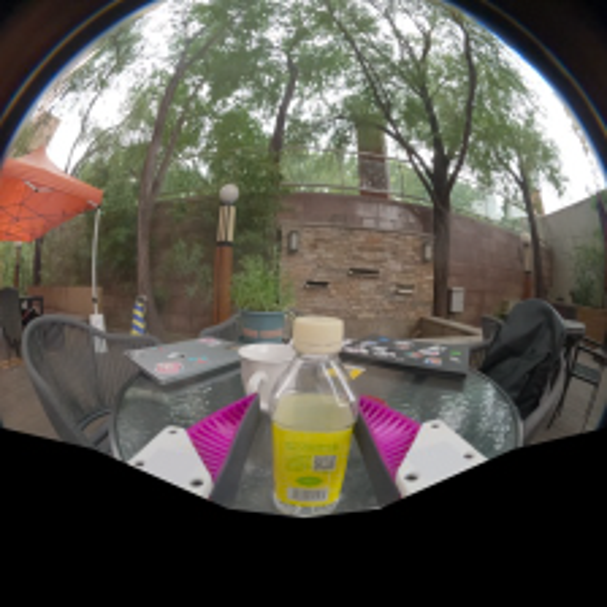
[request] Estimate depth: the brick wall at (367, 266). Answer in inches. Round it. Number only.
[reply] 128
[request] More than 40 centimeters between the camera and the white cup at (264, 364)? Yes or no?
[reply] No
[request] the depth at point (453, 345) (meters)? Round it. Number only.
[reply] 0.61
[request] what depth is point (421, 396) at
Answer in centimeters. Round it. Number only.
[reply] 37
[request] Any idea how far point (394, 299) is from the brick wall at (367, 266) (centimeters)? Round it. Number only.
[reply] 64
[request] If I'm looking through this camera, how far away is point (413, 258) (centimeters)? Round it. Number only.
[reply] 329
